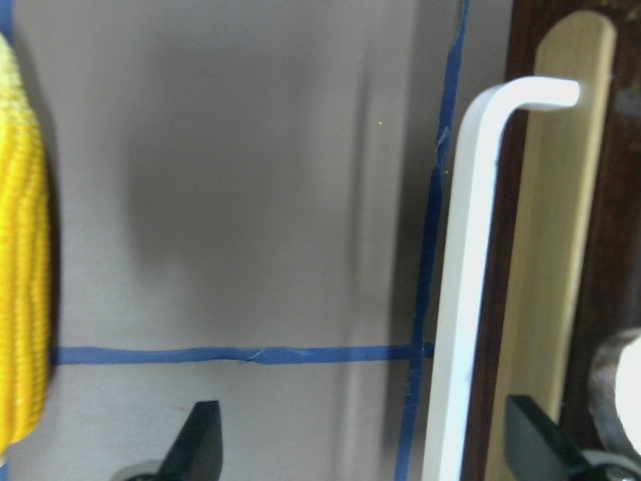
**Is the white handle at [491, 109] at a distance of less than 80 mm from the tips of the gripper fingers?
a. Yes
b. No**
b.

